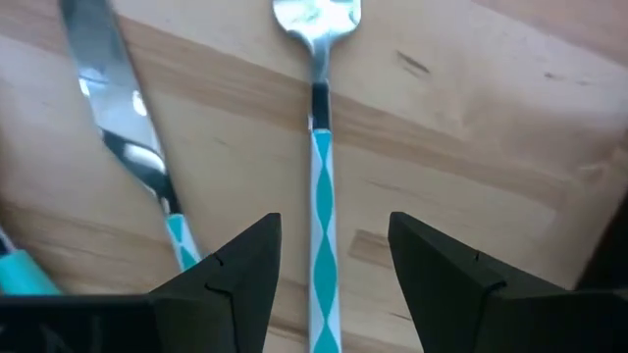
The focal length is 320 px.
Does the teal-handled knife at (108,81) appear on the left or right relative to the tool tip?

left

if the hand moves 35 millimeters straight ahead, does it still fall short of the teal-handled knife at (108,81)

no

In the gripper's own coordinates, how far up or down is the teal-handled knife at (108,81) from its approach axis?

up 48 millimeters

